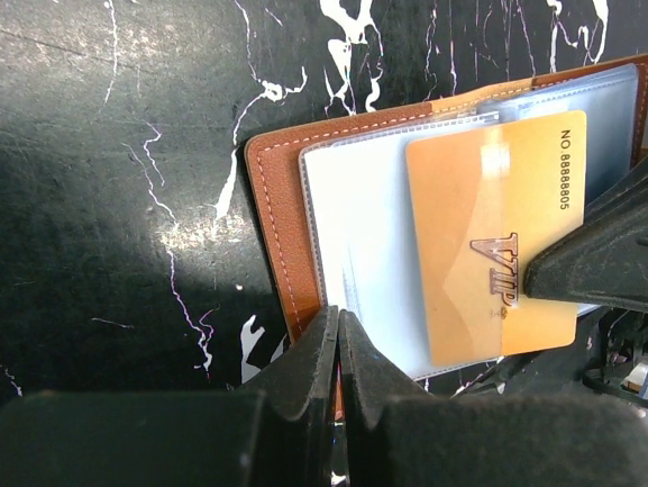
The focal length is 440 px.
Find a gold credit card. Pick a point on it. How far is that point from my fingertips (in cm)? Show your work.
Where the fingertips would meet: pixel (336, 320), depth ≈ 14.9 cm
Gold credit card: pixel (499, 190), depth ≈ 14.1 cm
Ahead = object depth − fingertip depth = 14.1 − 14.9 = -0.8 cm
Right of the fingertips ≈ 5.2 cm
Down from the fingertips ≈ -4.3 cm
Straight-line distance = √(ahead² + right² + down²) = √((-0.8)² + 5.2² + (-4.3)²) = 6.8 cm
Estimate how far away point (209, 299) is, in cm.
12.6
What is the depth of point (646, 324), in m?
0.366
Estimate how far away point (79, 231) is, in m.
0.102
